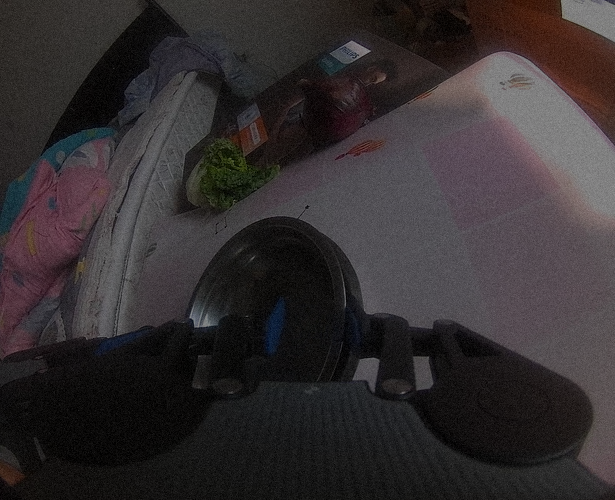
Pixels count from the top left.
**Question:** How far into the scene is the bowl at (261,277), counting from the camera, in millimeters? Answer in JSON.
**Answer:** {"estimate_mm": 219}

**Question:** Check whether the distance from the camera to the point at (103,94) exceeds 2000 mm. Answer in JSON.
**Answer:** {"estimate": false}

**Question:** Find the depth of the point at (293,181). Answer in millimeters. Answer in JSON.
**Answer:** {"estimate_mm": 332}

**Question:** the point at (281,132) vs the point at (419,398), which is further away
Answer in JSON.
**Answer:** {"estimate": "point at (281,132)"}

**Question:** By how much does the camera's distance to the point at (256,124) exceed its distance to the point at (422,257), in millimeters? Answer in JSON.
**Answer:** {"estimate_mm": 340}

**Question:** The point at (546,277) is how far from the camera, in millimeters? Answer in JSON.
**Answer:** {"estimate_mm": 147}

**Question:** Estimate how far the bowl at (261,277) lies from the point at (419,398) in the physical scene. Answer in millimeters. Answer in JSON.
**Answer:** {"estimate_mm": 177}

